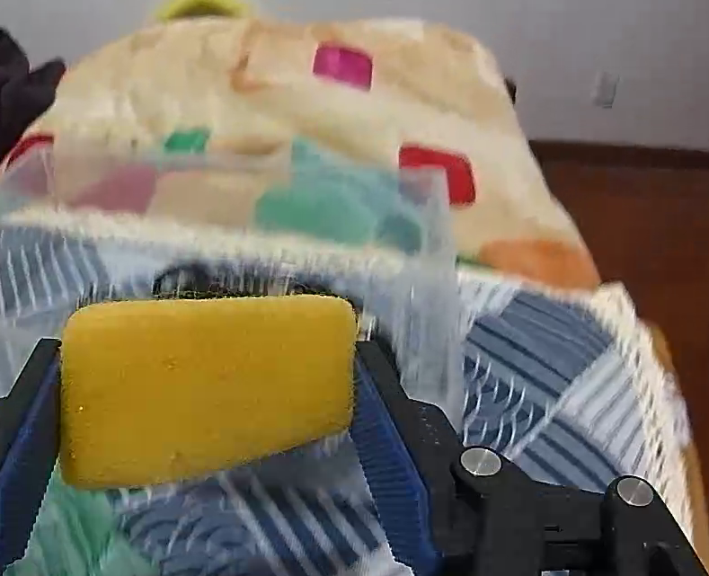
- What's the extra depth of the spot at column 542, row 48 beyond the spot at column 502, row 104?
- ~76.4 cm
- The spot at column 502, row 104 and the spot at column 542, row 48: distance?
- ~96.1 cm
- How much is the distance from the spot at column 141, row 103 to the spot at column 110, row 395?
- ~69.4 cm
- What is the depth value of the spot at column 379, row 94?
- ~71.2 cm
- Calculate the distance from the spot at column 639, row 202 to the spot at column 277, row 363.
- ~183.5 cm
